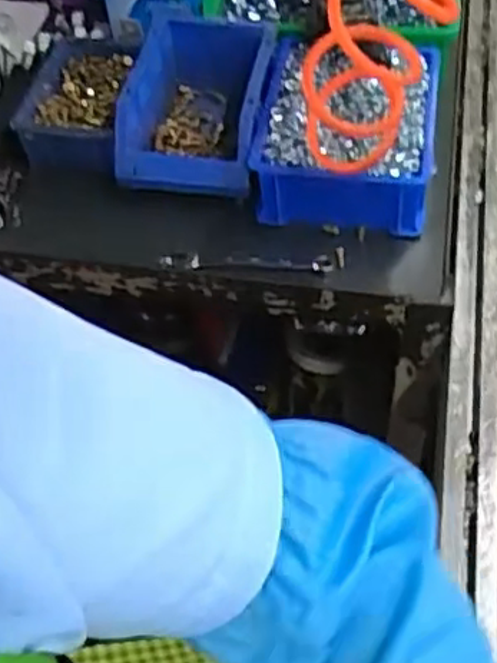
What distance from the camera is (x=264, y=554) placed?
29.0cm

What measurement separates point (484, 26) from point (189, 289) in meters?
0.526

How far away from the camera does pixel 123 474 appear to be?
0.266 meters

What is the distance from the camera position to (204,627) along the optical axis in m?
0.301

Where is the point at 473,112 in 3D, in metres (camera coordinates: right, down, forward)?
(0.230, -0.224, 0.823)

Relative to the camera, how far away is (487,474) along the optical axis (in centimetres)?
55.7

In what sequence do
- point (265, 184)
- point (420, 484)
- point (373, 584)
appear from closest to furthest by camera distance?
point (373, 584) → point (420, 484) → point (265, 184)

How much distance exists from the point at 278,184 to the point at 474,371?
0.220 m

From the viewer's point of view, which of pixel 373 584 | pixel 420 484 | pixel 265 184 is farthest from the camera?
pixel 265 184

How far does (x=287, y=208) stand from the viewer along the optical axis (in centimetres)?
69.2

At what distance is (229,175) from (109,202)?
11.7 cm

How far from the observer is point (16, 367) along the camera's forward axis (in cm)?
25.0

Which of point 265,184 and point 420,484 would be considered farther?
point 265,184

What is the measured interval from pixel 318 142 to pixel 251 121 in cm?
9.8

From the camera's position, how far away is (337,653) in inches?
11.76

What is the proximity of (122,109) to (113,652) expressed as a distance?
1.401ft

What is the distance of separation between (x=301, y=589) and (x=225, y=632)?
0.038 meters

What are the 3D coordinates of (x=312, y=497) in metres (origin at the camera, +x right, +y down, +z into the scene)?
(0.025, 0.063, 0.309)

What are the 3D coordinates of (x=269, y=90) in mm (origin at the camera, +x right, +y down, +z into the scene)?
(21, -210, 731)

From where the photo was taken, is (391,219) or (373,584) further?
(391,219)

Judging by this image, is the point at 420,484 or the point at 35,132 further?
the point at 35,132

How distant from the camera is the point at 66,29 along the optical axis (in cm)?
88.1

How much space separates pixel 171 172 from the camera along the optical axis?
0.721 m
